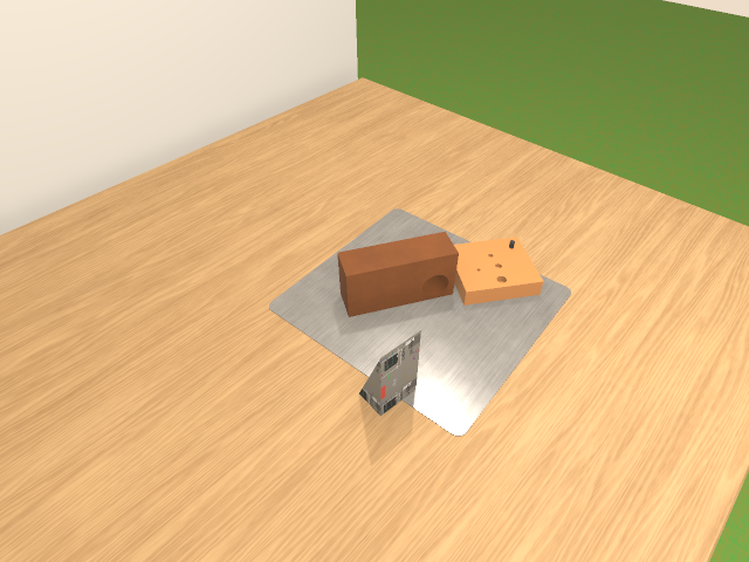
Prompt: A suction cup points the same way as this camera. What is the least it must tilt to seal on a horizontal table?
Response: 46°

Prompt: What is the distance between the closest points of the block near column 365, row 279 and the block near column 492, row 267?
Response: 8 mm

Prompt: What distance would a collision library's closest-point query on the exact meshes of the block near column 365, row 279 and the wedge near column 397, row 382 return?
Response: 85 mm

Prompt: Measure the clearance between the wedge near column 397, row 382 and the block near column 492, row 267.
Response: 126 mm

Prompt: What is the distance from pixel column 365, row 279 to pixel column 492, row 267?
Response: 166 mm

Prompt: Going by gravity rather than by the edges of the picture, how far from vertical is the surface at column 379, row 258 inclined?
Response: 90°

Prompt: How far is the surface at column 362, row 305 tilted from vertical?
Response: 0°

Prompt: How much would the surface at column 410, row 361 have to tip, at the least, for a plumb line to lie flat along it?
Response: 0°

